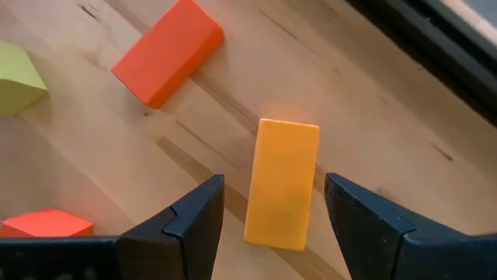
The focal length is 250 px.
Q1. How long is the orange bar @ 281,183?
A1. 6.1 cm

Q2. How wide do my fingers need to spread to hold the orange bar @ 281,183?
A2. 3.0 cm

